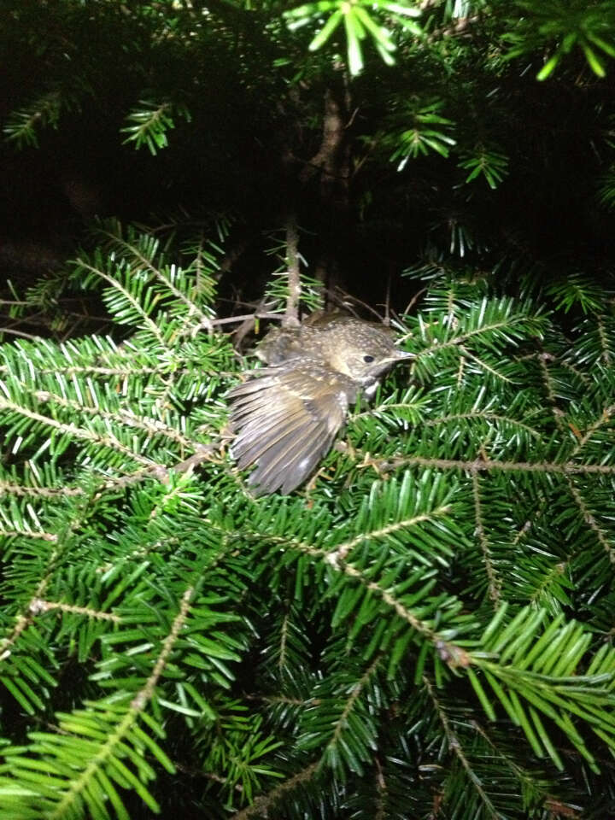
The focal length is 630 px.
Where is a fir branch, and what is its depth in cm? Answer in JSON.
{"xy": [485, 547], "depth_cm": 26.4}
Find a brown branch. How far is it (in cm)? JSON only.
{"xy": [292, 274], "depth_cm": 38.8}
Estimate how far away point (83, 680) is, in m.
0.251
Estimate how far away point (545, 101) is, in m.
0.322
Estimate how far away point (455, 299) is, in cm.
38.0
